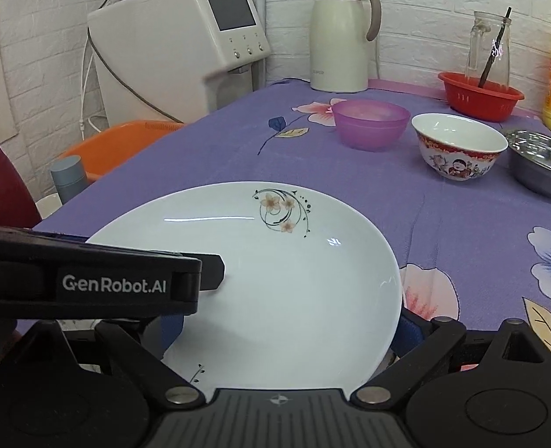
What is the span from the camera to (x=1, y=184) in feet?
1.130

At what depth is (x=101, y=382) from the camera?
5.5cm

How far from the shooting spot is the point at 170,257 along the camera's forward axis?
3.77 inches

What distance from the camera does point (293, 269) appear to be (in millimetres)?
171

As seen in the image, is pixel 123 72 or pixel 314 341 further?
pixel 123 72

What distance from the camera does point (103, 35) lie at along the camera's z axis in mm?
672

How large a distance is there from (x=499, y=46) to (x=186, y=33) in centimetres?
62.6

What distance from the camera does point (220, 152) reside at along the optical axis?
39.4 cm

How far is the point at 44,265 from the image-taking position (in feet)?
0.211

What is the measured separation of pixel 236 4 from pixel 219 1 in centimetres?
6.3

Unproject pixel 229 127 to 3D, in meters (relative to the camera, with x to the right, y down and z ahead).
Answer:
(-0.068, -0.142, 0.468)

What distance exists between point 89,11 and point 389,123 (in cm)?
95.2

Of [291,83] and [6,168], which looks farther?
[291,83]

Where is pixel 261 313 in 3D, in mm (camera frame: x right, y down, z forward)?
(-7, 44, 155)

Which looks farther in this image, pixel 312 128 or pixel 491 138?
pixel 312 128

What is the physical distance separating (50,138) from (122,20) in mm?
396

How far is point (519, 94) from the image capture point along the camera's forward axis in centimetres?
46.9

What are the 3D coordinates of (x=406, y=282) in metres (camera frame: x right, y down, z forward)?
(0.088, 0.040, 0.207)

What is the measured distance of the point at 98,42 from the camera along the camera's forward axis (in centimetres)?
69.4

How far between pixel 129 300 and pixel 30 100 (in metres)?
0.923

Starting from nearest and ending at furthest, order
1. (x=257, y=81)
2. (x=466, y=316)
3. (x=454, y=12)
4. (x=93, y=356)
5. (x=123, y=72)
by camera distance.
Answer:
1. (x=93, y=356)
2. (x=466, y=316)
3. (x=454, y=12)
4. (x=123, y=72)
5. (x=257, y=81)

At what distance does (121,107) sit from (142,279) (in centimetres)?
87.3

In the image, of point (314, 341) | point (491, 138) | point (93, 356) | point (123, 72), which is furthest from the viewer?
point (123, 72)
